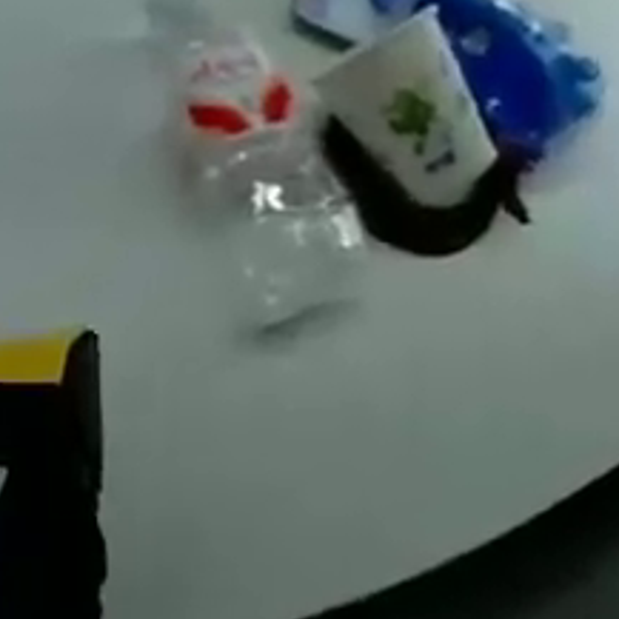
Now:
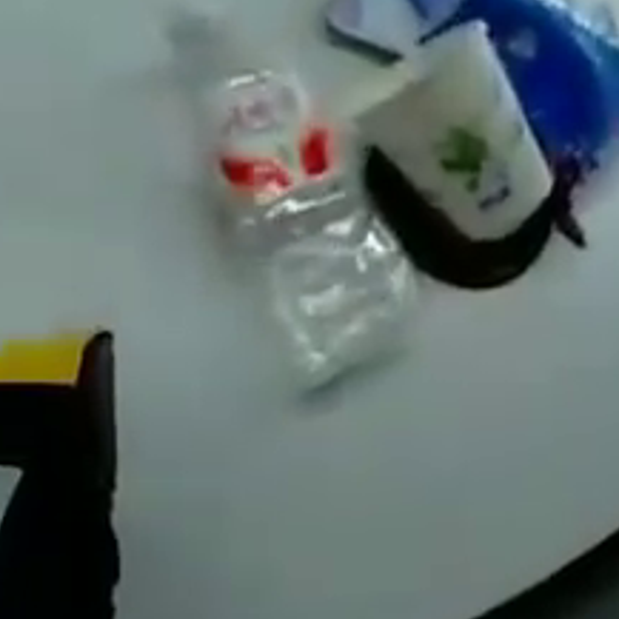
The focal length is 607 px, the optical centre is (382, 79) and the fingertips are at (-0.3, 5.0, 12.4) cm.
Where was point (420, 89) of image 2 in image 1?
[372, 55]
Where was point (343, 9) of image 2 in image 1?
[310, 3]
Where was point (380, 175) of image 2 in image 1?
[337, 141]
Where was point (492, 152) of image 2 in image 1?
[437, 115]
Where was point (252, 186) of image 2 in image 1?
[215, 129]
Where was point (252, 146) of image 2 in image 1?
[217, 94]
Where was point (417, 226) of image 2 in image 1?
[371, 189]
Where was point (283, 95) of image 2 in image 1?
[248, 57]
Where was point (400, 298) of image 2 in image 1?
[353, 252]
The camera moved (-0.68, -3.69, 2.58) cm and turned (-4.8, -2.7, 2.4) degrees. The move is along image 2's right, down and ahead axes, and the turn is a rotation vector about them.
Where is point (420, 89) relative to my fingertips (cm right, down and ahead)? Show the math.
In image 1: (372, 55)
Lens distortion: small
Without the rotation = (372, 55) rotated by (4.8, 2.7, -2.4) degrees = (399, 4)
Parallax in y = 4 - 89 = -85 px
Pixels from centre = 4 - 79 = -75 px
Depth = (focal length × move down - pixels from centre × move ahead) / parallax = (607 × (-3.69) - (-75) × 2.58) / (-85) = (-2239.83 - (-193.5)) / (-85) = -2046.33 / (-85) = 24.1 cm
Right of the camera = (x - centre x) × depth / focal length = (420 - 382) × 24.1 / 607 = 1.5 cm
Down from the camera = (y - centre y) × depth / focal length = (89 - 79) × 24.1 / 607 = 0.4 cm
Offset = (right, down, depth) - fingertips = (1.5, 0.4, 24.1) - (-0.3, 5.0, 12.4) = (1.8, -4.6, 11.7) cm
Would closing now pinch that exact spot? no
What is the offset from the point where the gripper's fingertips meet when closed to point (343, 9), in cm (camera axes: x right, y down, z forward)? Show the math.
In image 1: (310, 3)
Lens distortion: small
Without the rotation = (310, 3) rotated by (4.8, 2.7, -2.4) degrees = (334, -46)
Parallax in y = -46 - 9 = -55 px
Pixels from centre = -46 - 79 = -125 px
Depth = (focal length × move down - pixels from centre × move ahead) / parallax = (607 × (-3.69) - (-125) × 2.58) / (-55) = (-2239.83 - (-322.5)) / (-55) = -1917.33 / (-55) = 34.9 cm
Right of the camera = (x - centre x) × depth / focal length = (343 - 382) × 34.9 / 607 = -2.2 cm
Down from the camera = (y - centre y) × depth / focal length = (9 - 79) × 34.9 / 607 = -4.0 cm
Offset = (right, down, depth) - fingertips = (-2.2, -4.0, 34.9) - (-0.3, 5.0, 12.4) = (-1.9, -9.0, 22.5) cm
Would closing now pinch that exact spot? no
